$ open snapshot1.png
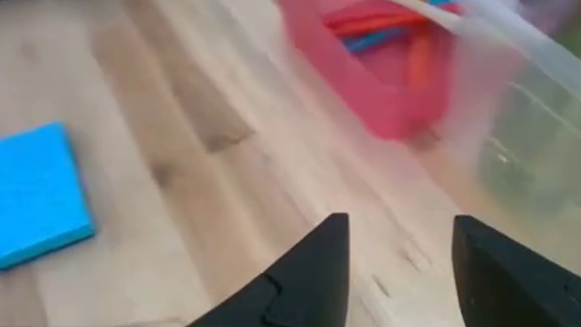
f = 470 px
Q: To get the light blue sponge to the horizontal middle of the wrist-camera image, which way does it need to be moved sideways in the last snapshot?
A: right
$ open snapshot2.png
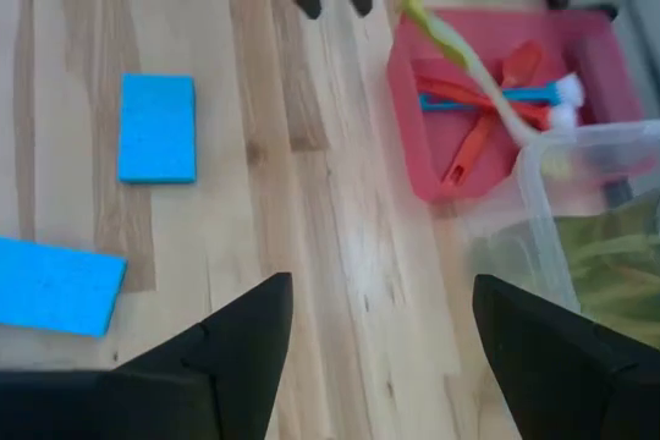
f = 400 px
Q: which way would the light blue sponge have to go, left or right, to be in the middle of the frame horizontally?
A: right
